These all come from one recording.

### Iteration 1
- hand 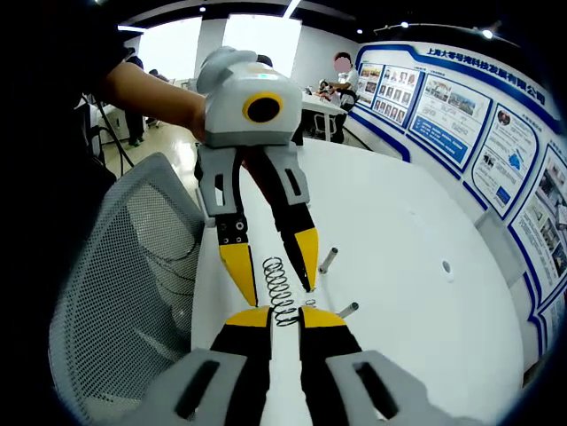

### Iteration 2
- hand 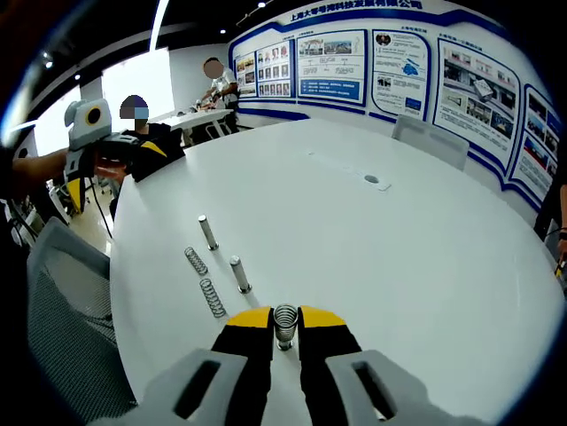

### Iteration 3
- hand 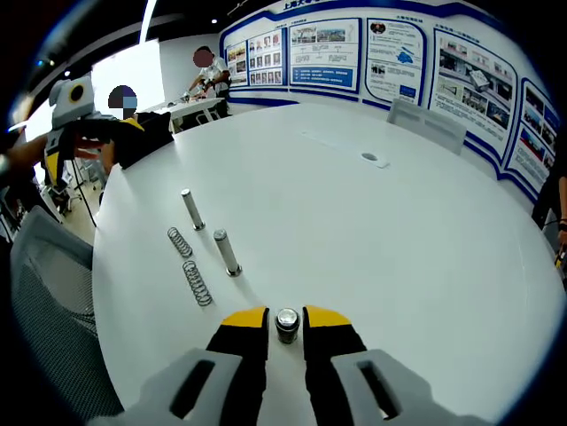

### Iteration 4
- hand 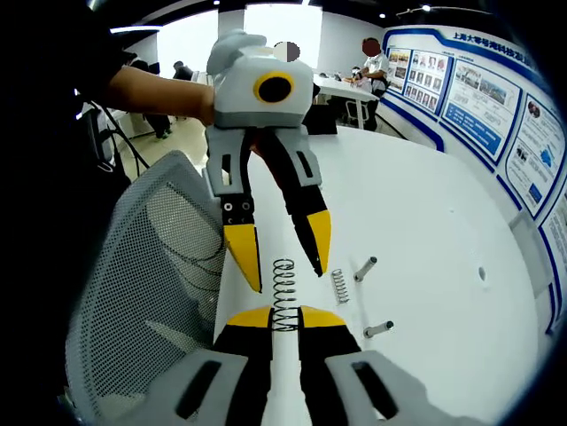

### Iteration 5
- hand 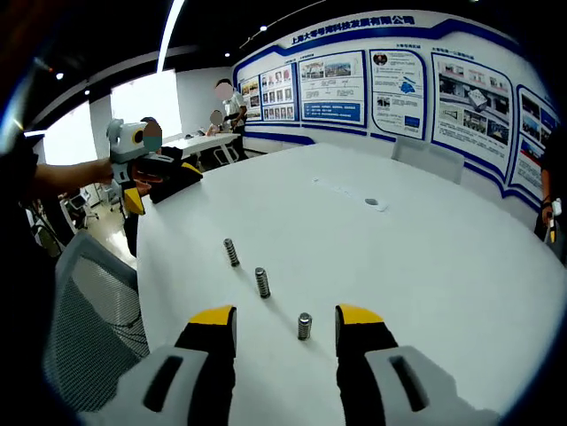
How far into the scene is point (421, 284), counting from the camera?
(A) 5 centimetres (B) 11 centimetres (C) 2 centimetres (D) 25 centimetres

D

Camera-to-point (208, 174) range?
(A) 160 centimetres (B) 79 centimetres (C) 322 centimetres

B

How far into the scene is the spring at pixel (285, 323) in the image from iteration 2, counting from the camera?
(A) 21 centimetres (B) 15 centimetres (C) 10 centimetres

C

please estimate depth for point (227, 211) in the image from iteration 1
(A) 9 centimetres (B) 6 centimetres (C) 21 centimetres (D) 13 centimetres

D

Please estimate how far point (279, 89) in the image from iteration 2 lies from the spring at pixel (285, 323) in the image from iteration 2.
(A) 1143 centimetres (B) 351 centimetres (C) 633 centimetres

B

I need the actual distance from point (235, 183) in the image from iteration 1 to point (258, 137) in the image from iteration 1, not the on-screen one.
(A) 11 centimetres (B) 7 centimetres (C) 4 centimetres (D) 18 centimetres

C

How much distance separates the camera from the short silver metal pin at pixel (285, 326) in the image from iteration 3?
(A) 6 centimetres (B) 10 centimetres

B

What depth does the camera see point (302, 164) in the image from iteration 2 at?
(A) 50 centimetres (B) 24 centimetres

A

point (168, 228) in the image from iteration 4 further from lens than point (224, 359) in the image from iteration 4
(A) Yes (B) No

A

